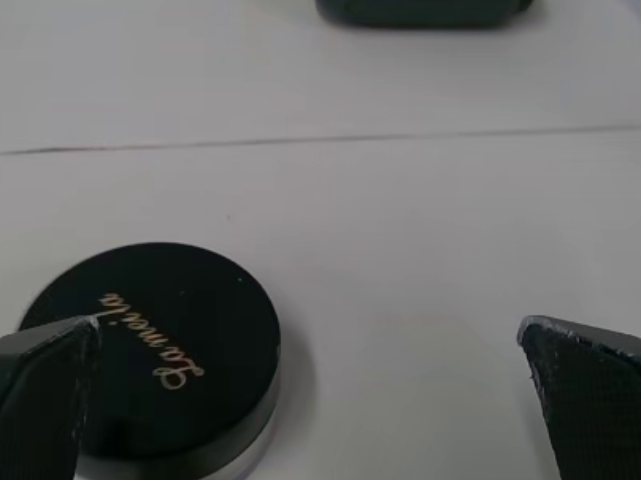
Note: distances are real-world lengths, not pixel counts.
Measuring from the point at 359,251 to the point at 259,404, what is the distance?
0.08 m

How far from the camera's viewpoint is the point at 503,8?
275mm

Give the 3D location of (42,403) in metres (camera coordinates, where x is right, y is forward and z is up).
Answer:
(-0.033, 0.071, -0.020)

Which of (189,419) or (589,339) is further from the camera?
(189,419)

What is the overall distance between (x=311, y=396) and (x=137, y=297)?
4.8 cm

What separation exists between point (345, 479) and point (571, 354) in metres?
0.06

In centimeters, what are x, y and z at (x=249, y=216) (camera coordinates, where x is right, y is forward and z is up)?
(-2.2, 19.4, 0.7)

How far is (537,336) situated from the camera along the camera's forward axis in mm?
99

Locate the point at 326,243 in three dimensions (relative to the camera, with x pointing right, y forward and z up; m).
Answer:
(0.001, 0.187, -0.001)

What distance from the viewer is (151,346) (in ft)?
0.39

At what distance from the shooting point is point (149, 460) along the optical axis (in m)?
0.10

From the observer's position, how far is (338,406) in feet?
0.47

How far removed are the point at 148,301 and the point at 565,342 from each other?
79 mm

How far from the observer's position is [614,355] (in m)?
0.08

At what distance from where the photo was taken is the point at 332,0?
0.886 ft

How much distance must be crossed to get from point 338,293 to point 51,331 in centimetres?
9.7

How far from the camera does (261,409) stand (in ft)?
0.39

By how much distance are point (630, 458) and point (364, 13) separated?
0.23 m

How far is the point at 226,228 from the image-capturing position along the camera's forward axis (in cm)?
19.0
